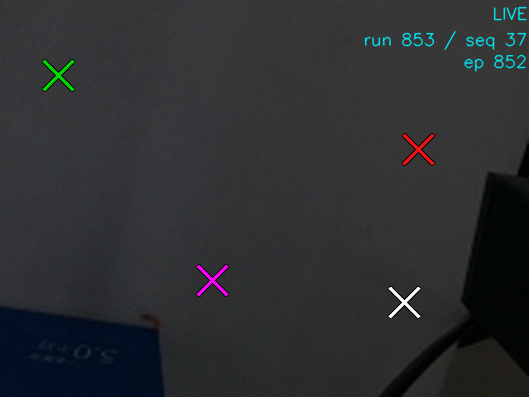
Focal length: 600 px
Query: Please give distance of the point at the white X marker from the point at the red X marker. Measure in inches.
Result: 2.8
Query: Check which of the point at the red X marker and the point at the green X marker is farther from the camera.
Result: point at the red X marker
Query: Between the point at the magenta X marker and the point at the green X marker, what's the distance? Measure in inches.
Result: 4.3
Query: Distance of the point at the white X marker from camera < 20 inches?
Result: yep
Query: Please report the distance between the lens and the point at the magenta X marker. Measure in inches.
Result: 10.3
